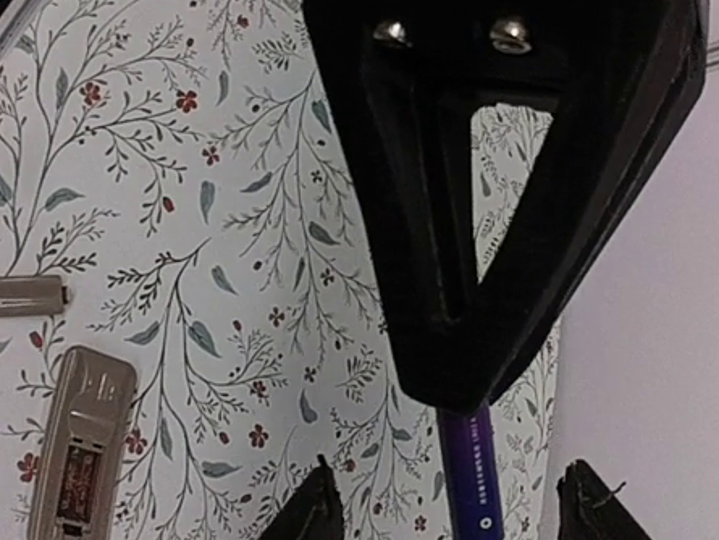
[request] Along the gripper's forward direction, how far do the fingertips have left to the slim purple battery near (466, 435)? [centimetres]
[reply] 0.6 centimetres in the pointing direction.
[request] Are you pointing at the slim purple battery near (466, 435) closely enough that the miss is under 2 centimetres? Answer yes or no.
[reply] Yes.
